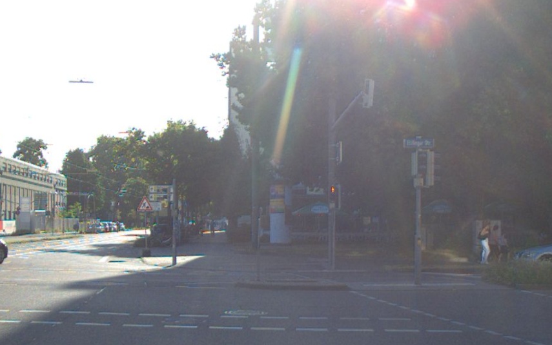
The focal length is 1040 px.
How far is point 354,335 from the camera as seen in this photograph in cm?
1539

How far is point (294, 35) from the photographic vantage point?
161 ft

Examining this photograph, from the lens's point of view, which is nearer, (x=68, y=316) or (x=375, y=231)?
(x=68, y=316)

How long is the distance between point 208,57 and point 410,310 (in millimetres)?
34566

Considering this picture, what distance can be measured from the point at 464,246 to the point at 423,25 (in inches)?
421

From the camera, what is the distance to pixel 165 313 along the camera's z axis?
18.3 metres

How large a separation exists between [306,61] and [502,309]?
30530 millimetres

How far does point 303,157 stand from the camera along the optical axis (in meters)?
46.1

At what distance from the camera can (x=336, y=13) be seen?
46112mm

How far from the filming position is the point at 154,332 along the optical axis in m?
15.2

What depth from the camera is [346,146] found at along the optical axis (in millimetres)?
44720

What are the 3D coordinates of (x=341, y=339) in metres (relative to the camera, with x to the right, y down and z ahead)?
(0.94, 2.29, 14.93)

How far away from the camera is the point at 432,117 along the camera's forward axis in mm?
42952

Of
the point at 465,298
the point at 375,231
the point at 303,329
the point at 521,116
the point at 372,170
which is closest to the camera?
the point at 303,329

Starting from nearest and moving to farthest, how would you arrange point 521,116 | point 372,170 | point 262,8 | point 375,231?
1. point 521,116
2. point 372,170
3. point 262,8
4. point 375,231

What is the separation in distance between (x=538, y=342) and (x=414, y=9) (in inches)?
1446

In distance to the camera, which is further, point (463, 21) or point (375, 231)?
point (375, 231)

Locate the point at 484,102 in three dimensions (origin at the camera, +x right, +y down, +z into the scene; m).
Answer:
(8.36, -2.65, 42.18)

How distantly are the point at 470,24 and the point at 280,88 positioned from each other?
29.2 feet

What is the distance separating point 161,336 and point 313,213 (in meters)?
62.4

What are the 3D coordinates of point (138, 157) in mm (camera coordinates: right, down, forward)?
(-10390, -1123, 78588)

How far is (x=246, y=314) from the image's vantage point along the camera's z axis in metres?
18.4

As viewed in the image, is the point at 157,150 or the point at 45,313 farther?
the point at 157,150
